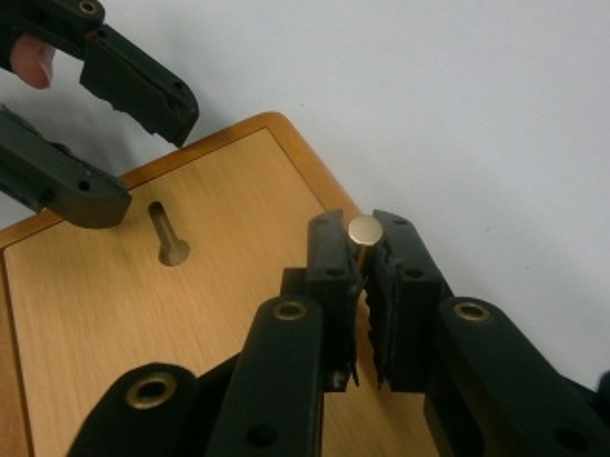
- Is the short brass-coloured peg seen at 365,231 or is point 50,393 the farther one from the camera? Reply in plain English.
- I think point 50,393.
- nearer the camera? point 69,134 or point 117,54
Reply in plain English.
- point 117,54
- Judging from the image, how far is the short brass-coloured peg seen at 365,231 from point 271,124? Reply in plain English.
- Looks like 9.5 cm.
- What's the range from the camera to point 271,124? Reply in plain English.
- Somewhere near 16.6 cm.
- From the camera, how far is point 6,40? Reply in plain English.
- About 14.1 cm.
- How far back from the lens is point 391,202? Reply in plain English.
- It's 16.3 cm away.
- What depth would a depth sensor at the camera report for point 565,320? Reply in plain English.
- The depth is 13.2 cm.
